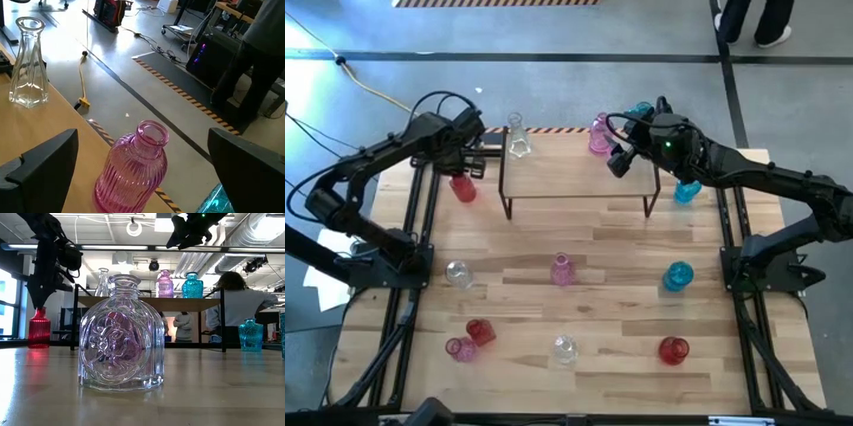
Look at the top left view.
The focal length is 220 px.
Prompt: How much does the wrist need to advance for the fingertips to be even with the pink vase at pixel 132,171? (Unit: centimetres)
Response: ~7.0cm.

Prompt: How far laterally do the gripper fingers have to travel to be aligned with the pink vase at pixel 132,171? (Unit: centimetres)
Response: 0.3cm to the left.

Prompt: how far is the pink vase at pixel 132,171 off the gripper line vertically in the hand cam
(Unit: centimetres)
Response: 7.8cm down.

